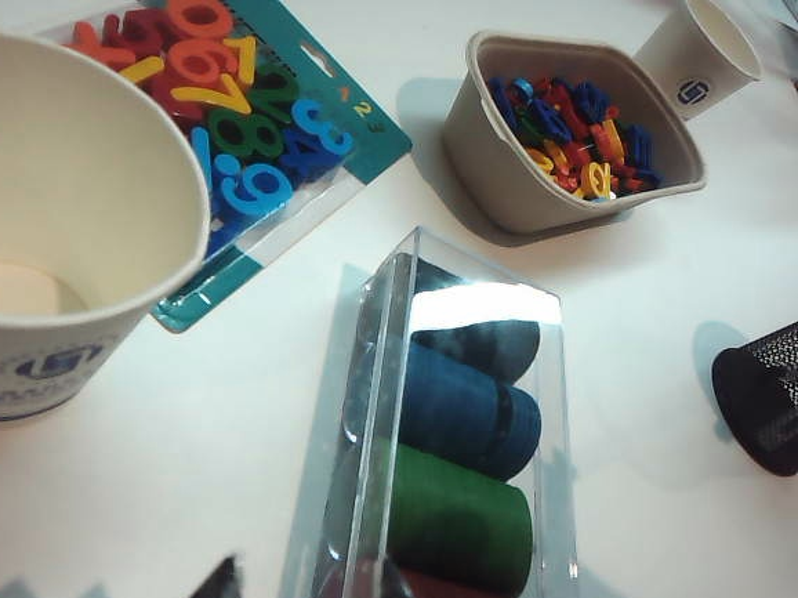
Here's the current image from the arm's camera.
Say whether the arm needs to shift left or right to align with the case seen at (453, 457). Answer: Right
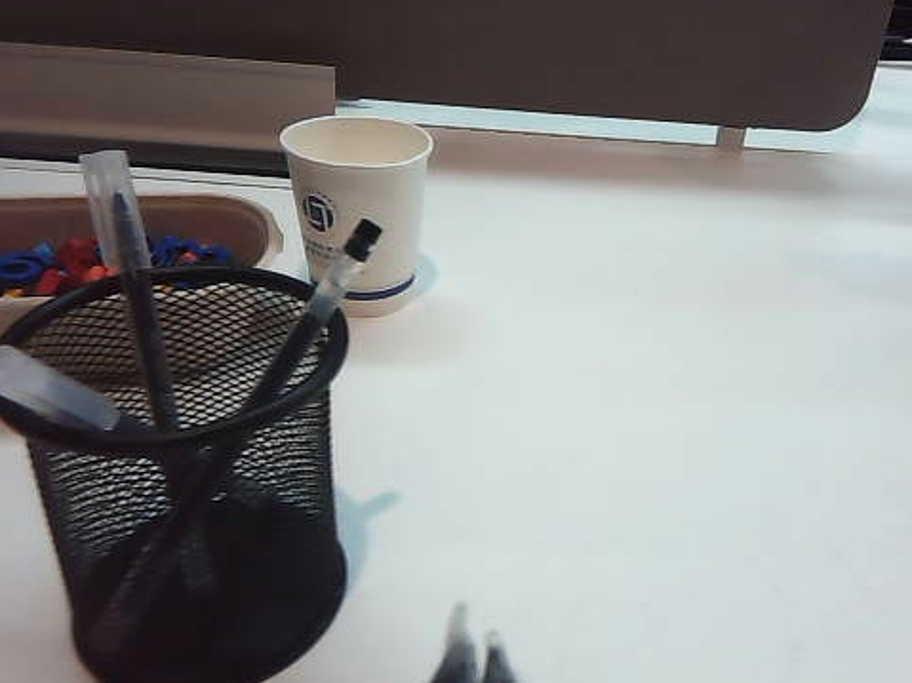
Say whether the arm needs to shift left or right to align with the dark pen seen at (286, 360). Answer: Left
